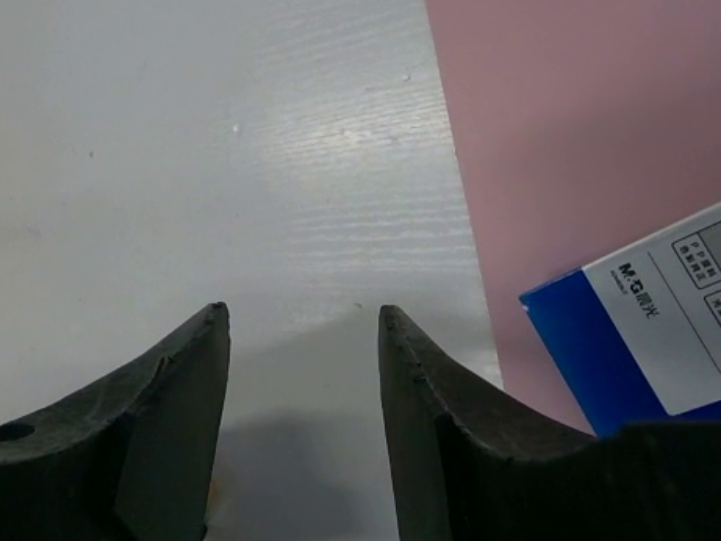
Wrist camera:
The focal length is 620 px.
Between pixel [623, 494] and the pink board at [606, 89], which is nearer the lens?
Pixel [623, 494]
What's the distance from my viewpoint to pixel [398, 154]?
9.7in
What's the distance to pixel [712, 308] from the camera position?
7.3in
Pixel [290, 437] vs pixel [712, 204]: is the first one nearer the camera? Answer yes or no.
No
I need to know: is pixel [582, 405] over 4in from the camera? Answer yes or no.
Yes
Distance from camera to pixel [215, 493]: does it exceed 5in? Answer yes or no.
Yes
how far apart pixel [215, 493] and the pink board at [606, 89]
10.4in
